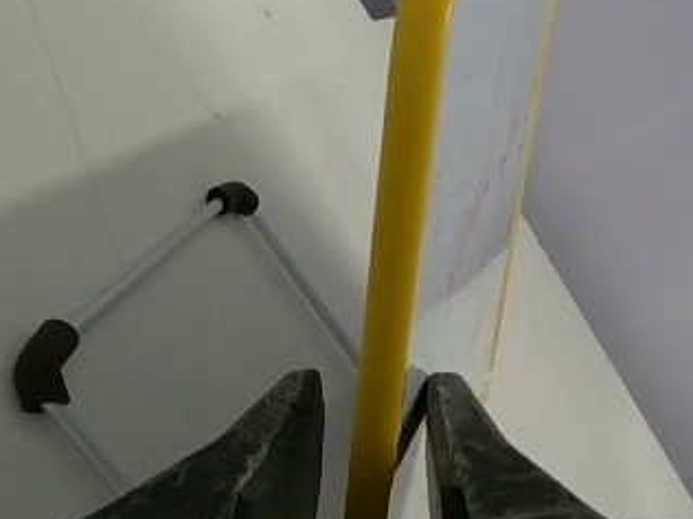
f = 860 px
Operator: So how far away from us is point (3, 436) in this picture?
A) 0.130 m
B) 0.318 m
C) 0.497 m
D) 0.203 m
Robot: D
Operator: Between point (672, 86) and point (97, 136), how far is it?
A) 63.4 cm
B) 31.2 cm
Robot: A
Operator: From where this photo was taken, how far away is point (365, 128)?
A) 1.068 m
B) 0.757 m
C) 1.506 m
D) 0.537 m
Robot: D
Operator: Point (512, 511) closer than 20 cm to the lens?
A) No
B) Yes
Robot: B
